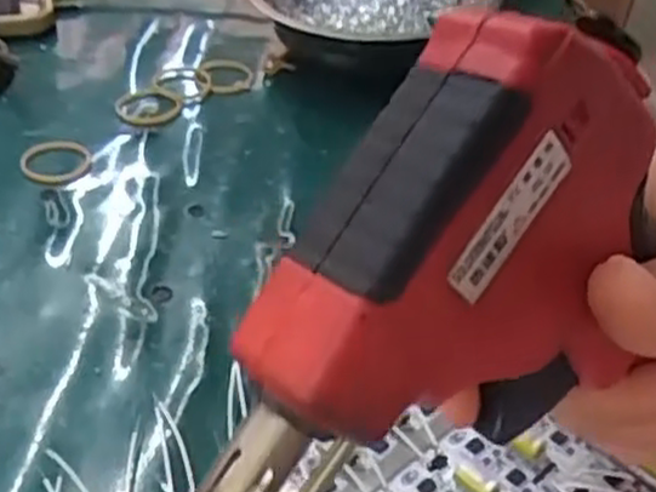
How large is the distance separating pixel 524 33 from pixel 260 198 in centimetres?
23.0

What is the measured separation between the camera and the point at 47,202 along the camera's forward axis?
1.201 ft

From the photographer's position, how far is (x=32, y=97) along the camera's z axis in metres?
0.439

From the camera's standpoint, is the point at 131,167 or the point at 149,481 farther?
the point at 131,167

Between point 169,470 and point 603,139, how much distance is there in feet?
0.532

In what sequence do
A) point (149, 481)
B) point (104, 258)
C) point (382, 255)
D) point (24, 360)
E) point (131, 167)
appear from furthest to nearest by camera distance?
point (131, 167) → point (104, 258) → point (24, 360) → point (149, 481) → point (382, 255)

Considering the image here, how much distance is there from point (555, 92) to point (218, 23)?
16.28 inches

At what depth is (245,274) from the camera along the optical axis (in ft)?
1.098

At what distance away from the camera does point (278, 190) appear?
0.375 m

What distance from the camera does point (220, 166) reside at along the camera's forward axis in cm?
38.7

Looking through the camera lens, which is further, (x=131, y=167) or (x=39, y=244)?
(x=131, y=167)

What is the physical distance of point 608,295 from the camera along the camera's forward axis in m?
0.168

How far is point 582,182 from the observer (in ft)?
0.563

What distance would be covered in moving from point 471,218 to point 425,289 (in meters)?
0.015

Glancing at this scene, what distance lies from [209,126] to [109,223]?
0.259 feet

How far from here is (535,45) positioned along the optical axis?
0.153 meters

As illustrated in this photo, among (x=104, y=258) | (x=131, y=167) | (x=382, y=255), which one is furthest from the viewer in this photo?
(x=131, y=167)

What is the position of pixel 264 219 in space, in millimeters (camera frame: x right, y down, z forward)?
(-26, -11, 362)

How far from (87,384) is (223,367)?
0.045 meters

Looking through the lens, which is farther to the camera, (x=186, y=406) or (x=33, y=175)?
(x=33, y=175)

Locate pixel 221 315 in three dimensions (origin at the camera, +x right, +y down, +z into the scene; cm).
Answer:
(-3.8, 2.5, 31.5)

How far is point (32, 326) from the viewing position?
1.014 feet

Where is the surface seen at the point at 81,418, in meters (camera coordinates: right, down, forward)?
(-0.078, 0.055, 0.278)
